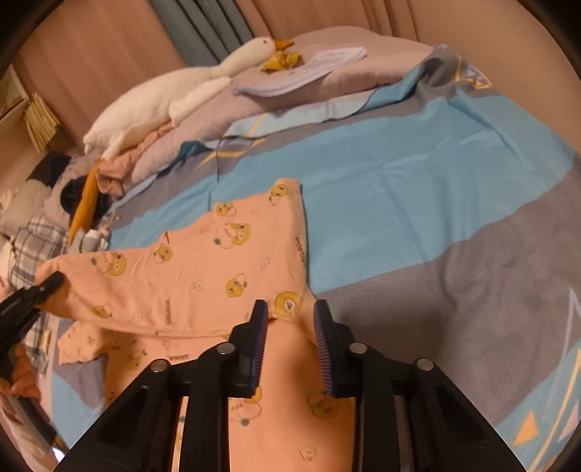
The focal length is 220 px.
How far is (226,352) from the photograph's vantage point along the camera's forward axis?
7.3cm

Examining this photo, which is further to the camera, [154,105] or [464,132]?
[154,105]

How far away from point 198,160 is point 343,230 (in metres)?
0.356

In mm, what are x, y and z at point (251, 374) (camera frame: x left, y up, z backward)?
(14, -48, -66)

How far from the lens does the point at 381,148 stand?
0.877ft

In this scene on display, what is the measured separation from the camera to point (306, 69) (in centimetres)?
45.2

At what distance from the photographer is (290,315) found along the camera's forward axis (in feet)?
0.592

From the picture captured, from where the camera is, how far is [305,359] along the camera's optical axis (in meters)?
0.159

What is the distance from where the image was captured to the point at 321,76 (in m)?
0.373

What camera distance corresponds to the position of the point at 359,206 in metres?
0.226

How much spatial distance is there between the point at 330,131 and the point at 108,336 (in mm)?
485

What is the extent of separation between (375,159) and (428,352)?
0.741ft

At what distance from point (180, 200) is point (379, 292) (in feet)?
1.130

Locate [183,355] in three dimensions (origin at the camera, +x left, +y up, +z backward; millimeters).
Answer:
(115, -125, -194)

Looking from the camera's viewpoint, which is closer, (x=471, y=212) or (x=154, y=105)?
(x=471, y=212)

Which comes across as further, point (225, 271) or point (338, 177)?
point (338, 177)

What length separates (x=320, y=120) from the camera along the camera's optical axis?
14.08 inches
